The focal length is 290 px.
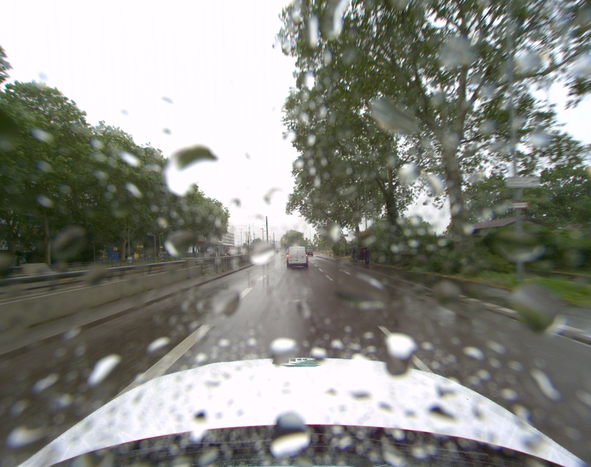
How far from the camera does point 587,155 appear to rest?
53.6ft

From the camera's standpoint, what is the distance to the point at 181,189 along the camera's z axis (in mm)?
46865

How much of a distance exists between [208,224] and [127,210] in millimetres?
35255

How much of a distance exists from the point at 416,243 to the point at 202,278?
12.3 metres

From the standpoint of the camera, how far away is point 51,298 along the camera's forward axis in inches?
230

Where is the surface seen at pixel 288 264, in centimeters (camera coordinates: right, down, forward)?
(-54, 237, 2244)

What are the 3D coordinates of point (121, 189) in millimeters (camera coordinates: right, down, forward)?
(-21100, -5215, 35234)

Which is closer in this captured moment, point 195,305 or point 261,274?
point 195,305

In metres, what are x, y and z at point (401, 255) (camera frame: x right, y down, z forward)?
(6.99, 1.50, 19.20)

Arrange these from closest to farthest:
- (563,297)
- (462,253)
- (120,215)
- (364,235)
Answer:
1. (563,297)
2. (462,253)
3. (364,235)
4. (120,215)

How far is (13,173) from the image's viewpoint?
25.7 meters

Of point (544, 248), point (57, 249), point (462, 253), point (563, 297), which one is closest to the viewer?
point (563, 297)

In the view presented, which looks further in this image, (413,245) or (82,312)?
(413,245)

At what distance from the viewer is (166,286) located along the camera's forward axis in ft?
31.8

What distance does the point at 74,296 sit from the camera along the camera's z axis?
6.58 metres

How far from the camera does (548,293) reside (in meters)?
7.78

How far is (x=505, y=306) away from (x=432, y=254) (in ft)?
35.4

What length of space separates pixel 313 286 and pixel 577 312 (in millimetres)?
6808

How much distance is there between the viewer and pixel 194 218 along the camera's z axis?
64.1m

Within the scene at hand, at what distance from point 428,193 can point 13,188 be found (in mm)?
36704

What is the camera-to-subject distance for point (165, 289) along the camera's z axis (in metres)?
9.36

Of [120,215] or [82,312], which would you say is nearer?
[82,312]

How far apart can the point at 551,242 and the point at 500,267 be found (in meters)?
5.80
